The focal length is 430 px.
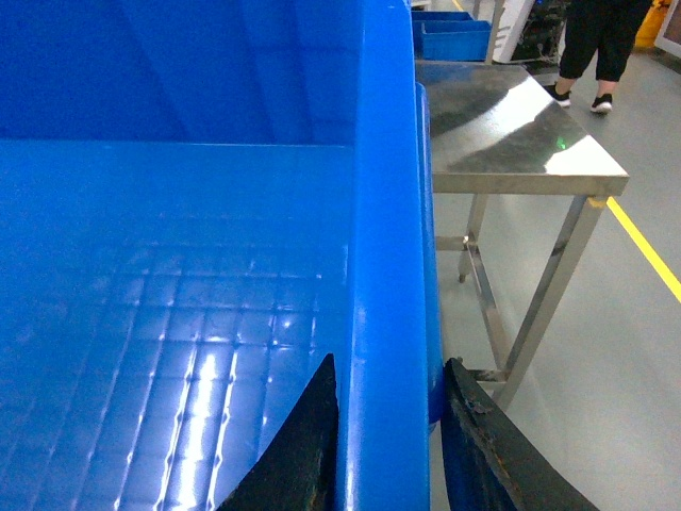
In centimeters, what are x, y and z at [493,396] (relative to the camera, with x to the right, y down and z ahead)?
(40.0, 36.8, 118.5)

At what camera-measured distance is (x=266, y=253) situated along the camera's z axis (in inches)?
10.63

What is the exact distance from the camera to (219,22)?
0.228 m

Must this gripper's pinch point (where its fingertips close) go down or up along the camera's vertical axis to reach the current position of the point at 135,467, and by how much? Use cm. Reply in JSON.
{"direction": "down", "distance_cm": 7.8}

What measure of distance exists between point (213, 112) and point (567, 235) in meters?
0.767

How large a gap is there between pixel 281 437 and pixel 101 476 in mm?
193

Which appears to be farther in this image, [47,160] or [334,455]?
[47,160]

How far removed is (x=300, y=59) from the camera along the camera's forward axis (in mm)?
252

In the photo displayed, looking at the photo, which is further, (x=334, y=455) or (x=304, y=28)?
(x=304, y=28)

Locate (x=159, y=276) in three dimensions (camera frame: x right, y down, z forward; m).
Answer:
(-0.118, 0.008, 0.265)

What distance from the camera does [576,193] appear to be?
0.755 metres

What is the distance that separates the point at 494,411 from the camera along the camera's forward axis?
78 millimetres

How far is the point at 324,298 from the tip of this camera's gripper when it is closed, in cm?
15.5

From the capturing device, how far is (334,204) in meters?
0.284

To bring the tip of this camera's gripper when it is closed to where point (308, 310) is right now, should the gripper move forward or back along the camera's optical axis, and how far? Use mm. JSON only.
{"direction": "forward", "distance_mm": 150}

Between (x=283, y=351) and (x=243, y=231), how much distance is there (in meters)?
0.086

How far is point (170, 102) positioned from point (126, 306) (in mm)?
134

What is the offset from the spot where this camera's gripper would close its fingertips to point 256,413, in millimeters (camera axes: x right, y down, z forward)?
(-57, 55, 122)

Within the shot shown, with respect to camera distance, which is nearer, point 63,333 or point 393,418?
point 393,418

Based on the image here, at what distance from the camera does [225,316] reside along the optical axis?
0.251m

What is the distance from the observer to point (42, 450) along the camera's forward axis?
0.711 ft

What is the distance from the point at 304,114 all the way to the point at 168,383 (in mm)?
189

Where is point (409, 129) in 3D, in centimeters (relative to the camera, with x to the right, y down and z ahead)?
(1.5, -3.3, 10.4)

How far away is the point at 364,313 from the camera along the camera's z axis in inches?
3.25

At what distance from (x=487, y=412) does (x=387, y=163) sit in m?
0.055

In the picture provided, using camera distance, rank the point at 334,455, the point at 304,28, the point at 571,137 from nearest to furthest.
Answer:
the point at 334,455 → the point at 304,28 → the point at 571,137

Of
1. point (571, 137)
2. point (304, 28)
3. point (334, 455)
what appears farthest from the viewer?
point (571, 137)
